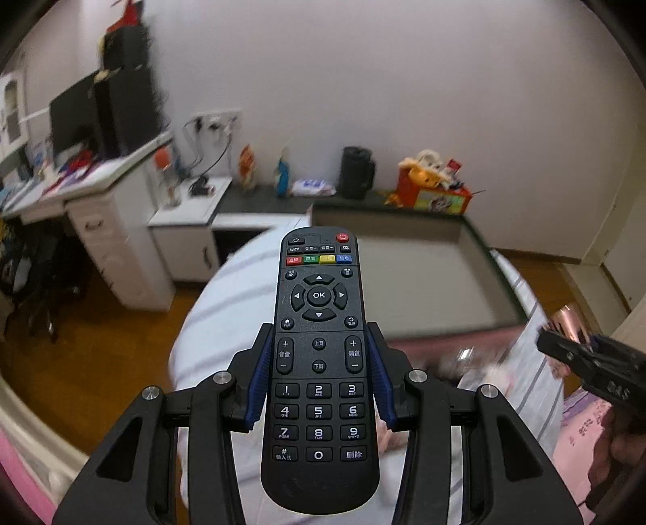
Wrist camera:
Operator: How far from the camera would you say the box at (424, 278) is? (in inches)
Robot: 13.6 inches
Operator: Determine whether the black remote at (319, 363) or point (278, 78) is closer to the camera.
Robot: the black remote at (319, 363)
Operator: From where this photo was taken, how far away is point (336, 264)? (in inches)
Robot: 5.2 inches
Operator: Roughly how far is the box at (424, 278) from the black remote at (319, 363) in the actual scene? (in inches)
Robot: 11.6 inches
